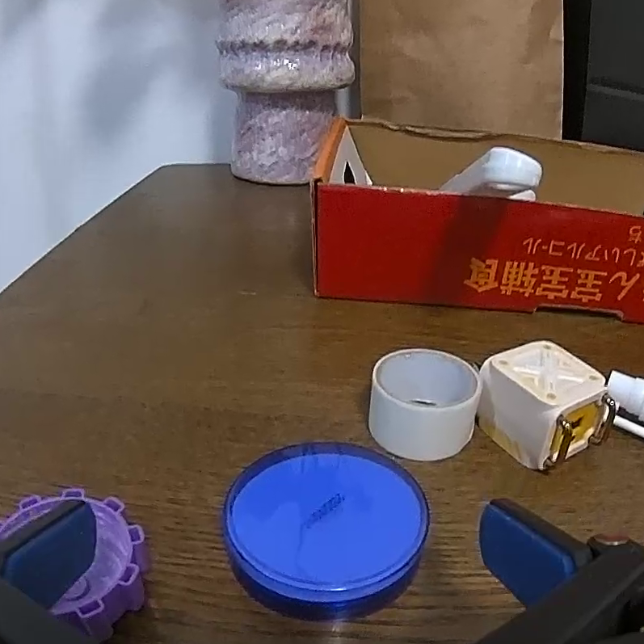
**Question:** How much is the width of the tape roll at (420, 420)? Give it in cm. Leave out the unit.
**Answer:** 4.1

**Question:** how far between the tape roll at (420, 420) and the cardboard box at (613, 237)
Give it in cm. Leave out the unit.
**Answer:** 17.9

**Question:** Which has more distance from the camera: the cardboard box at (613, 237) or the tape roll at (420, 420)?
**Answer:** cardboard box

